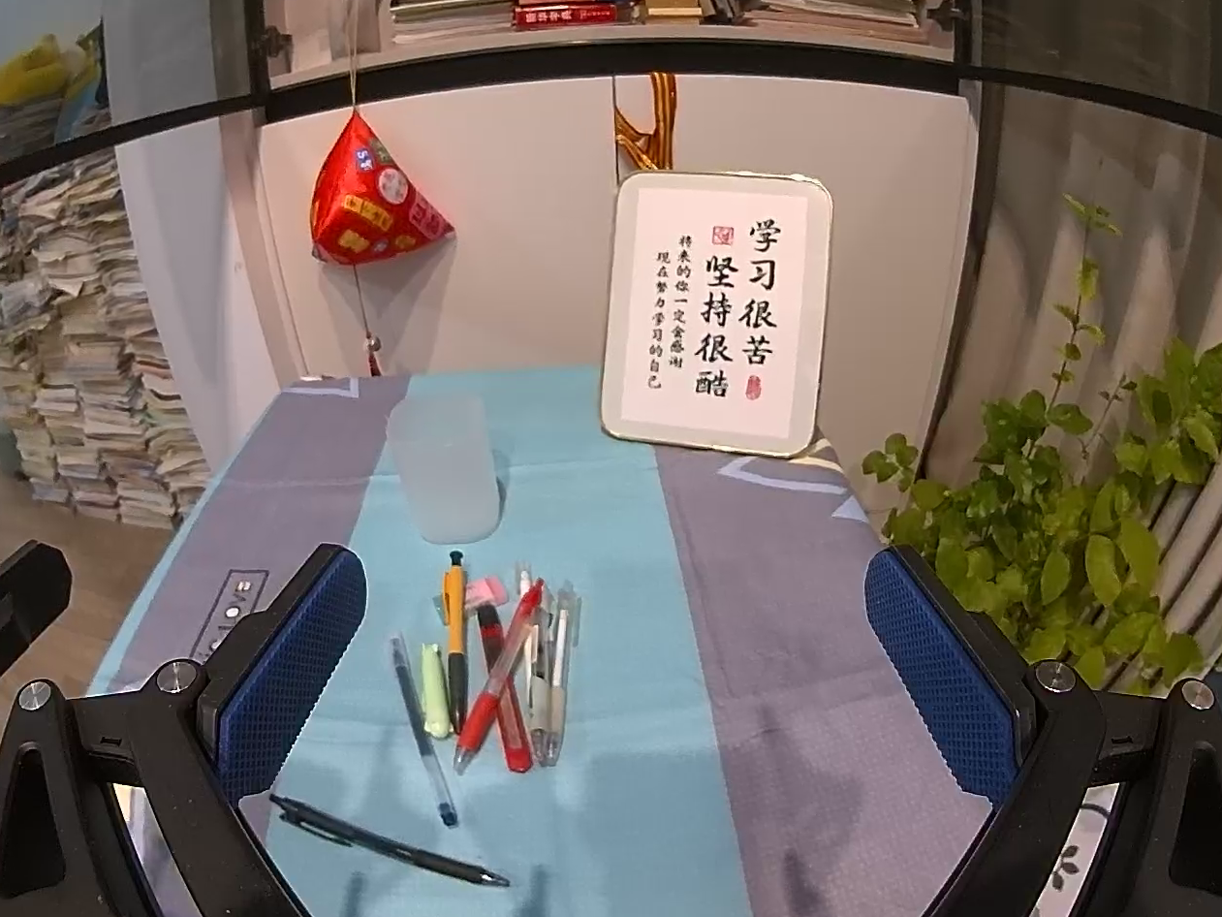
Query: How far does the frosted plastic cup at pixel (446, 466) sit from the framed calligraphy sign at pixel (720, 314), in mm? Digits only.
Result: 260
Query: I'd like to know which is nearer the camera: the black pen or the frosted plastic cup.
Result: black pen
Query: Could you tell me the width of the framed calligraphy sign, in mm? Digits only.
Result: 190
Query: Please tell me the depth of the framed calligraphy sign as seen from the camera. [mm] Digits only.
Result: 504
